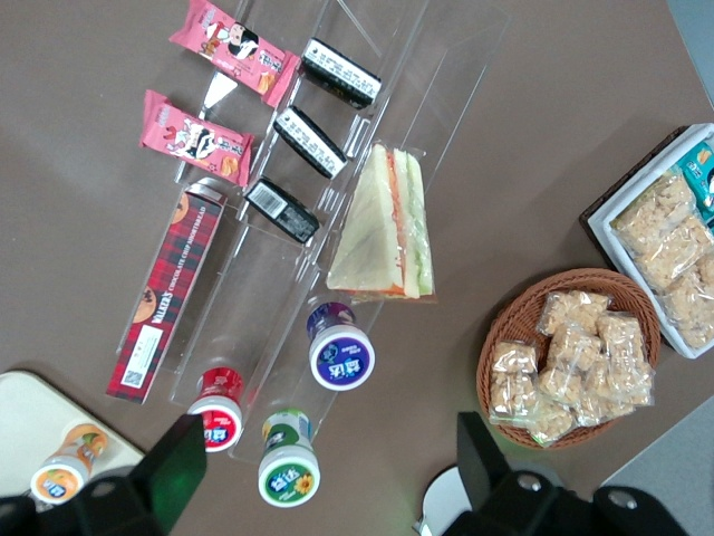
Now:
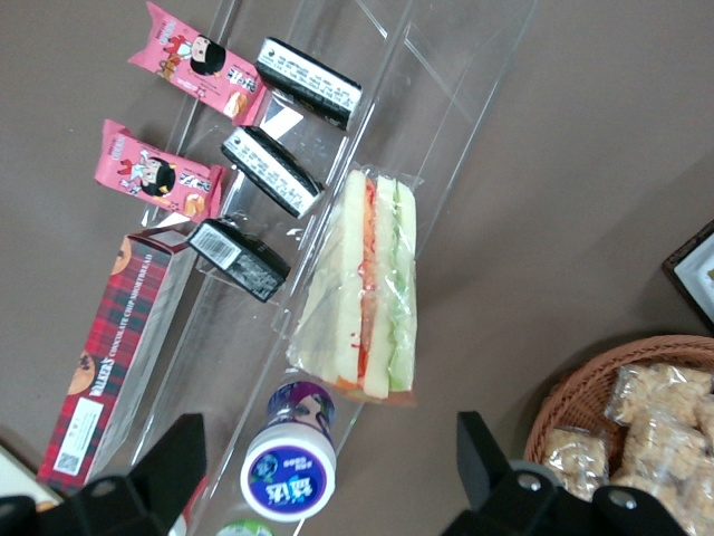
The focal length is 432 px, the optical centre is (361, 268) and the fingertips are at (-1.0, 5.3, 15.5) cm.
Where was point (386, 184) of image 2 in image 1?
[400, 155]
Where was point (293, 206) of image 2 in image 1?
[328, 169]
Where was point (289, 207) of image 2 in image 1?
[325, 170]
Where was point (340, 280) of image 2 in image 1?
[382, 224]
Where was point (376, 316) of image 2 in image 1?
[407, 247]
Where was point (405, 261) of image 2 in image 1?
[420, 211]
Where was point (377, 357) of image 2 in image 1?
[411, 273]
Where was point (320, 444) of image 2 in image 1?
[365, 337]
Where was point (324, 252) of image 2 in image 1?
[357, 205]
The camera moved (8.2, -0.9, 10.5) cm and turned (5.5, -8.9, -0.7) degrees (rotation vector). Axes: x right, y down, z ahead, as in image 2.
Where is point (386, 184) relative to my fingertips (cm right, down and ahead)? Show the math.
Match in image 1: (400, 155)
Lens distortion: small
With the camera's turn undone = (400, 155) rotated by (-5.5, 8.9, 0.7) degrees = (469, 197)
Parallax in x = 469 - 386 = 83 px
Pixels from centre = 469 - 361 = 108 px
Depth = (focal length · move right - pixels from centre · move ahead) / parallax = (432 · 8.2 - 108 · 10.5) / 83 = (3542.4 - 1134) / 83 = 2408.4 / 83 = 29.0 cm
Right of the camera = (x - centre x) · depth / focal length = (386 - 361) · 29.0 / 432 = 1.7 cm
Down from the camera = (y - centre y) · depth / focal length = (184 - 268) · 29.0 / 432 = -5.6 cm
From the fingertips = (right, down, depth) - fingertips = (1.7, -5.6, 29.0) - (-1.0, 5.3, 15.5) = (2.7, -10.9, 13.5) cm
Between the fingers? no
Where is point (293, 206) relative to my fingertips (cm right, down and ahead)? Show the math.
Match in image 1: (328, 169)
Lens distortion: small
With the camera's turn undone = (328, 169) rotated by (-5.5, 8.9, 0.7) degrees = (396, 212)
Parallax in x = 396 - 293 = 103 px
Pixels from centre = 396 - 361 = 35 px
Depth = (focal length · move right - pixels from centre · move ahead) / parallax = (432 · 8.2 - 35 · 10.5) / 103 = (3542.4 - 367.5) / 103 = 3174.9 / 103 = 30.8 cm
Right of the camera = (x - centre x) · depth / focal length = (293 - 361) · 30.8 / 432 = -4.8 cm
Down from the camera = (y - centre y) · depth / focal length = (206 - 268) · 30.8 / 432 = -4.4 cm
From the fingertips = (right, down, depth) - fingertips = (-4.8, -4.4, 30.8) - (-1.0, 5.3, 15.5) = (-3.8, -9.7, 15.3) cm
Between the fingers? no
